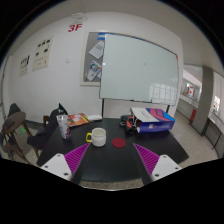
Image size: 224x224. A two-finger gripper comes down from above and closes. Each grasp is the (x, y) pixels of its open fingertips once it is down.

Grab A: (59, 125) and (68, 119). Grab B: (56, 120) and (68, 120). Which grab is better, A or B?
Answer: B

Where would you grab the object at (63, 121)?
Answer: [[56, 120], [68, 119]]

